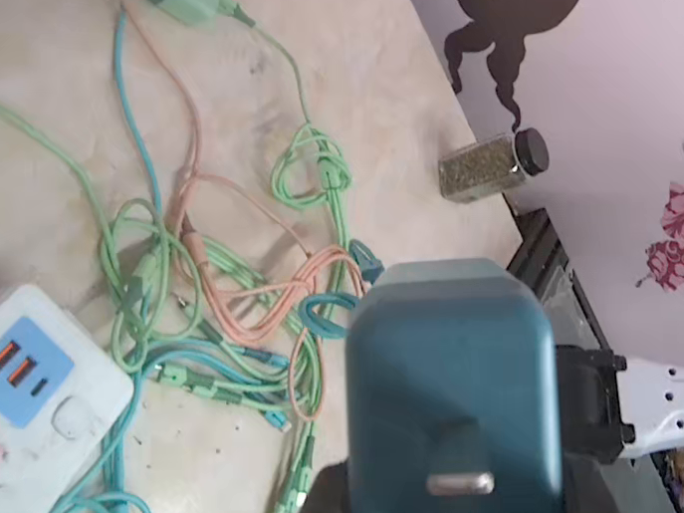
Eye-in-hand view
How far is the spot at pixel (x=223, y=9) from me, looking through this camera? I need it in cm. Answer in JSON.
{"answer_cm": 49.8}
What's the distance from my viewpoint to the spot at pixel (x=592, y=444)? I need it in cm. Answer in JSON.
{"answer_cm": 48.4}
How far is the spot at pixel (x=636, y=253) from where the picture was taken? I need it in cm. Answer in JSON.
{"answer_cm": 77.9}
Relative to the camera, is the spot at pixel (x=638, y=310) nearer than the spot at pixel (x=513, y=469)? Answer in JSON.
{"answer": false}
